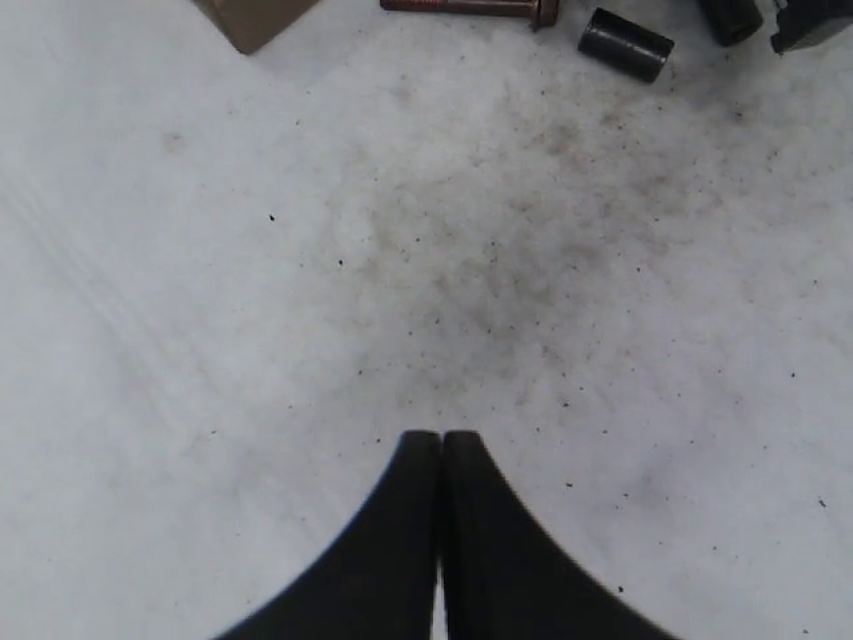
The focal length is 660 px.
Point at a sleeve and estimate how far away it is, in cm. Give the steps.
Location: (625, 46)
Edges: (587, 28), (664, 64)
Apparent size = √((664 − 587)² + (64 − 28)²) = 85 px
Physical size ≈ 3.3 cm
Distance = focal length × physical size ÷ apparent size = 660 × 3.3 ÷ 85 = 25.6 cm
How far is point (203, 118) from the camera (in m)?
0.276
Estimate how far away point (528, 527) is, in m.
0.084
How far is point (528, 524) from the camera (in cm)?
8.5
